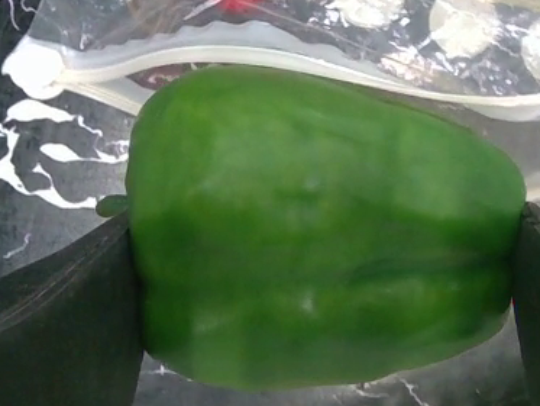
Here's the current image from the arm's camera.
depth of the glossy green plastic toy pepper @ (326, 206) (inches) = 4.6
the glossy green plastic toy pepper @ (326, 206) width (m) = 0.079
